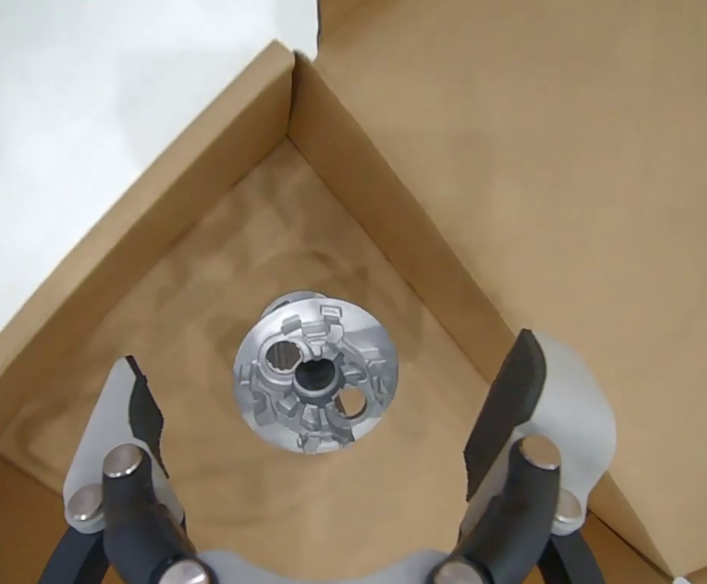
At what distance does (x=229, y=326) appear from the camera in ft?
0.60

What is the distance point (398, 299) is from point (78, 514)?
149mm

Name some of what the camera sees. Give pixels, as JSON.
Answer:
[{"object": "grey metal hub", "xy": [316, 394]}]

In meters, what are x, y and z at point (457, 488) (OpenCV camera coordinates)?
(0.066, 0.125, 0.228)

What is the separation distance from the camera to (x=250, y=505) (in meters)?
0.21

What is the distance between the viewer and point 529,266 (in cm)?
12.8

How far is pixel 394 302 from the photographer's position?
190 millimetres

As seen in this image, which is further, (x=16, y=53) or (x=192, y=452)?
(x=192, y=452)

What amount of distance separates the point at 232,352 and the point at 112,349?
0.179ft

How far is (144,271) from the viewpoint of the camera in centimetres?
15.7

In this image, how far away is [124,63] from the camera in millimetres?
151

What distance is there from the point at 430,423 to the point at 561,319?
0.11 m

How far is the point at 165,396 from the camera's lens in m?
0.18

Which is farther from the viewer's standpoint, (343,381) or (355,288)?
(355,288)

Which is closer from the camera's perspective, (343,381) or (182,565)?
(182,565)

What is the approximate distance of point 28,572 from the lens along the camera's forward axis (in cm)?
13.6

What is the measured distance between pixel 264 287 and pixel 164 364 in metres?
0.06

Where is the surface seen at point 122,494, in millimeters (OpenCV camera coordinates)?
(-47, 41, 70)
